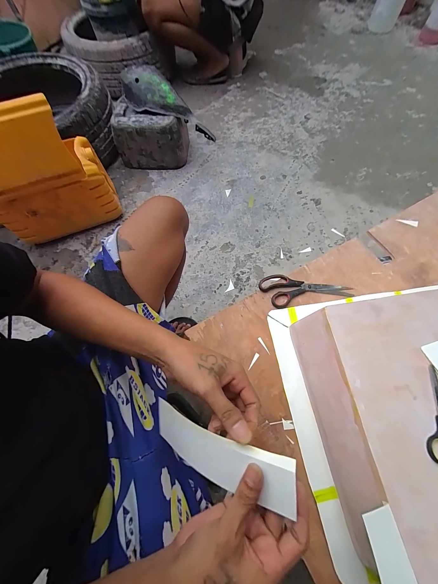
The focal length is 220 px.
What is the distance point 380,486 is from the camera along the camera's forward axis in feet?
1.067

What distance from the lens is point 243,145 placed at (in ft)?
3.799

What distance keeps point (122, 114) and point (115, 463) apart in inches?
50.19

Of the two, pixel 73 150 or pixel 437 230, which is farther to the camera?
pixel 73 150

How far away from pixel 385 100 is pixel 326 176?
72.2 cm

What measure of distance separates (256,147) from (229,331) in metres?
1.042

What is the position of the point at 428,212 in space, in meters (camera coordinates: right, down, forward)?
(0.632, -0.241, 0.677)

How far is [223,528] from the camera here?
20.6 cm

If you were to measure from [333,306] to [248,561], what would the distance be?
359 mm

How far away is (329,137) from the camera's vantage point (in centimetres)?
117.7

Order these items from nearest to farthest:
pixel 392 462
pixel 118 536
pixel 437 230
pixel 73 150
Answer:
pixel 118 536 < pixel 392 462 < pixel 437 230 < pixel 73 150

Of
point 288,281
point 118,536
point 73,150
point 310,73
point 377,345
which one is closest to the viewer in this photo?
point 118,536

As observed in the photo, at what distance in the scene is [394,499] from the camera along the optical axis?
1.038 feet

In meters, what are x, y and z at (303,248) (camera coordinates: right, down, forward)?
(0.347, -0.176, 0.916)

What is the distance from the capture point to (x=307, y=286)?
58.2 centimetres

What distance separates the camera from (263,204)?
100.7 centimetres

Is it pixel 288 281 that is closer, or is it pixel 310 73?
pixel 288 281

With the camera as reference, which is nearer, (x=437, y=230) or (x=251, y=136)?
(x=437, y=230)

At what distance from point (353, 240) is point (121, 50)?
4.882 feet

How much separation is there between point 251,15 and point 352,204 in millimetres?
1149

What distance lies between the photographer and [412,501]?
0.314m

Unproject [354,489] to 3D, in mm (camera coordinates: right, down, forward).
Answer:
(217, 317, 360)

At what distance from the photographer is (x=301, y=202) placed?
1.002 m
